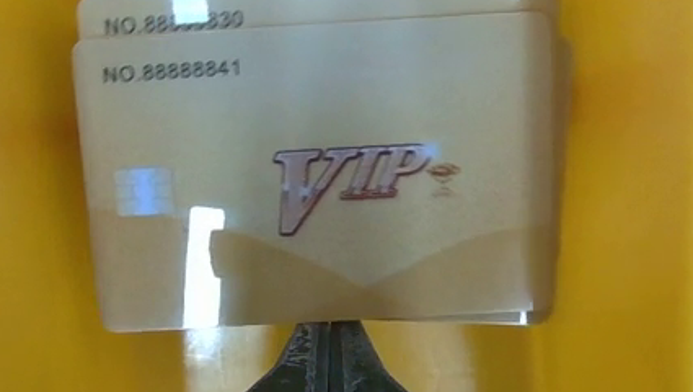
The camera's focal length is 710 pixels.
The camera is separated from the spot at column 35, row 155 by 12.3 cm.
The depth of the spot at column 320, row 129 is 12.3 cm.
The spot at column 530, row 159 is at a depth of 12.3 cm.
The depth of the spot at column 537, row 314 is 12.6 cm.
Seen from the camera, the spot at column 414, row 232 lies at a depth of 12.4 cm.
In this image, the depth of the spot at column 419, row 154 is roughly 12.3 cm.
